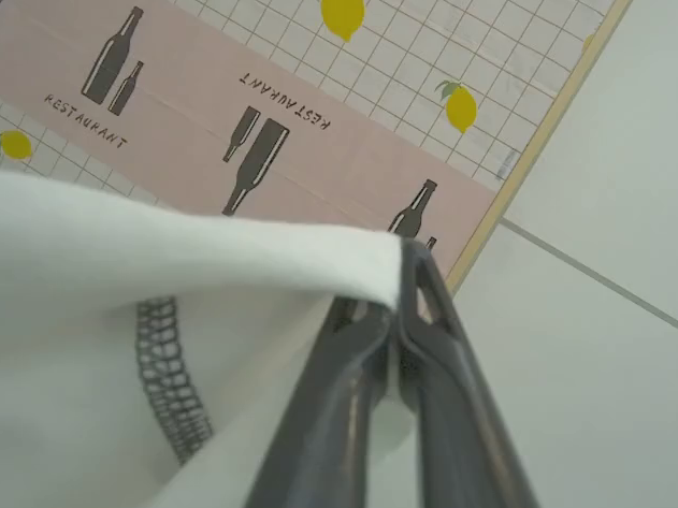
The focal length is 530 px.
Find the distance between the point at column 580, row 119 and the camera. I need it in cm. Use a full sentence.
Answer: The range from the camera to the point at column 580, row 119 is 95.3cm.
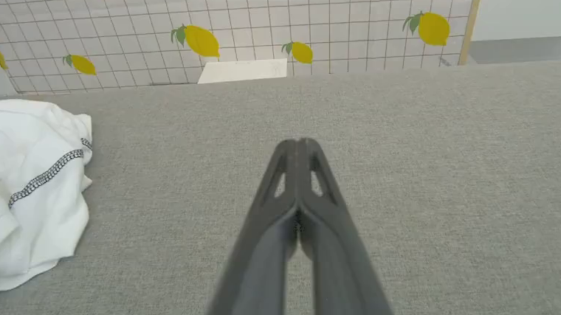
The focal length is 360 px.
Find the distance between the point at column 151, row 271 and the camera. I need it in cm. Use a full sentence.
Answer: The range from the camera to the point at column 151, row 271 is 24.5cm.
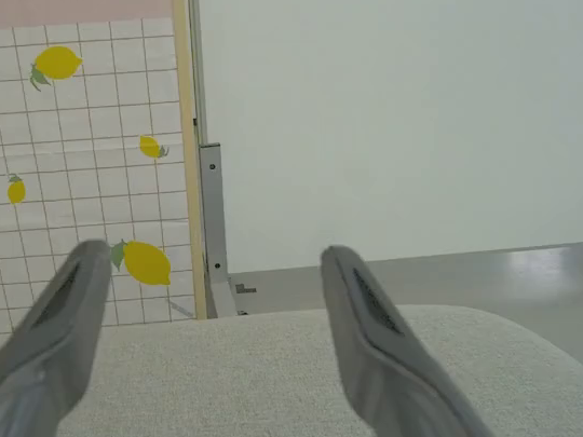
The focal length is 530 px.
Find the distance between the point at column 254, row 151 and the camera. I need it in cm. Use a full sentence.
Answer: The range from the camera to the point at column 254, row 151 is 107.3cm.
